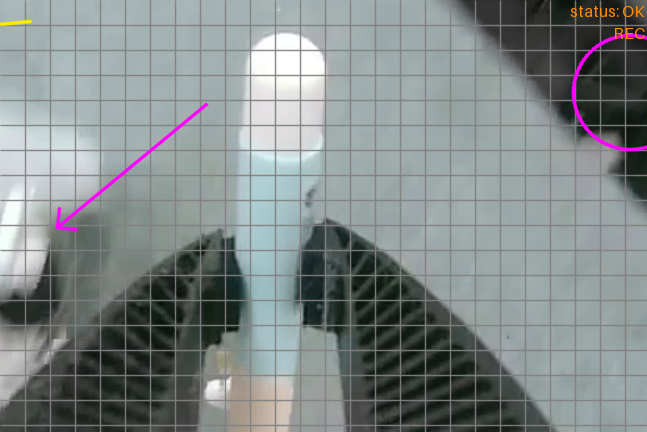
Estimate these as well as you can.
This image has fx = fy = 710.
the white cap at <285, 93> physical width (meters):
0.013
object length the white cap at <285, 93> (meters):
0.020
